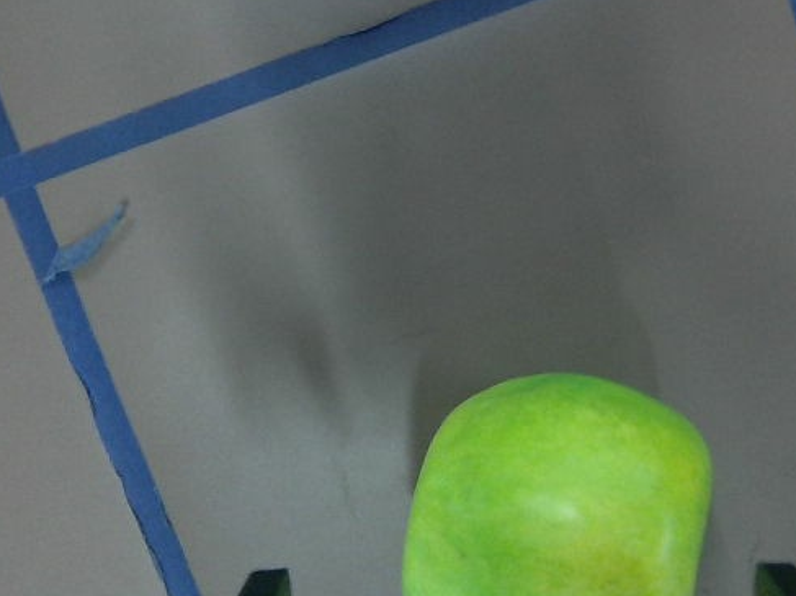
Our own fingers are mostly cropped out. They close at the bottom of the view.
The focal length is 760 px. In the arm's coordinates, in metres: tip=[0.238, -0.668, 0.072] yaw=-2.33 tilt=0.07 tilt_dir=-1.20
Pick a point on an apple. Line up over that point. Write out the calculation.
Apple: at (564, 487)
Spot straight below the gripper: (512, 559)
Offset right in the image ≈ 0.012 m
Offset up in the image ≈ 0.016 m
Image right, in the arm's axes = (cos(yaw), sin(yaw)) = (cos(-2.33), sin(-2.33)) = (-0.688, -0.725)
Image up, in the arm's axes = (-sin(yaw), cos(yaw)) = (0.725, -0.688)
Move = offset right × image right + offset up × image up = 0.012 × (-0.688, -0.725) + 0.016 × (0.725, -0.688) = (0.003, -0.020) m
New position = tip + move = (0.238, -0.668) + (0.003, -0.020) = (0.241, -0.688) m
Distance to move = √(0.003² + (-0.020)²) = 0.02022 m
Lined up before moving (within 0.02 m)? 0.02022 ≥ 0.02, so no
